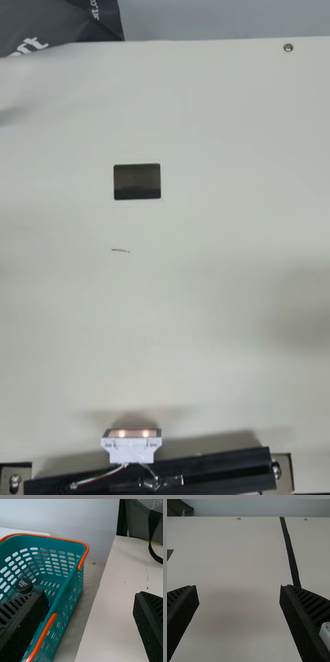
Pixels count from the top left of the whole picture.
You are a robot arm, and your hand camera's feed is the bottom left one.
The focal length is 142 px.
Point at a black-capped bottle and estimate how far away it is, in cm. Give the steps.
Position in the image: (24, 586)
Edges: (14, 586), (43, 590)
Apparent span = √((43 - 14)² + (590 - 586)²) = 29 px
Actual span ≈ 7.5 cm
Distance = focal length · actual span / apparent span = 142 · 7.5 / 29 = 36.7 cm
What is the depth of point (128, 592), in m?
0.371
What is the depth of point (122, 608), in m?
0.342
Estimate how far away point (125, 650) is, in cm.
28.2
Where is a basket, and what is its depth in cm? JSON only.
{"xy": [73, 586], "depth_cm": 37.4}
